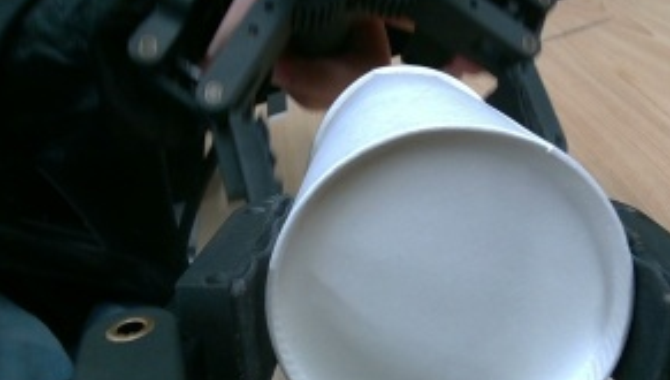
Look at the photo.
Find which of point 613,173 and point 328,183 lies farther from the camera.
point 613,173
In this image, which is closer: point 298,284 or point 1,325?
point 298,284
How far away does point 498,166 sit from the point where this was shot (metres)? Digits only.
0.071
Where along the depth axis is point 337,374, counting from the camera (metres)? Digits only.
0.080
Estimate the distance that separates point 1,325 and point 498,166. I need it in metres. Digits only.
0.277
